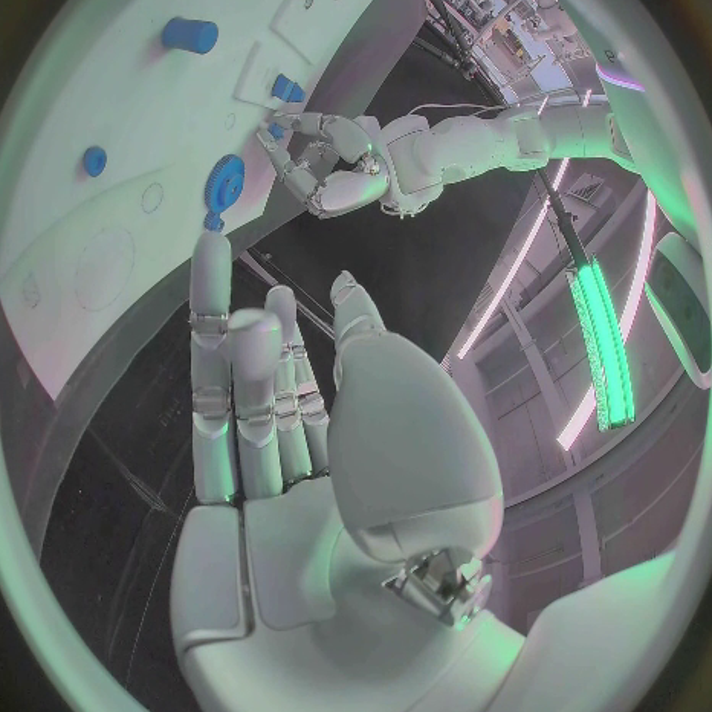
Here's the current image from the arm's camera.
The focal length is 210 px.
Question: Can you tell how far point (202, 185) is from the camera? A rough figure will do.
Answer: I'd estimate 6 in.

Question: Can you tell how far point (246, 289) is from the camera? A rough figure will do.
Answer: I'd estimate 33 in.

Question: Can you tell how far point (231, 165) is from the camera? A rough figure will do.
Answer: I'd estimate 7 in.

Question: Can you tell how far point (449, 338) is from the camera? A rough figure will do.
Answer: I'd estimate 49 in.

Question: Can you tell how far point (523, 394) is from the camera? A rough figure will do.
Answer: I'd estimate 79 in.

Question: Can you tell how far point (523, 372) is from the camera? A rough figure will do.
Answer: I'd estimate 82 in.

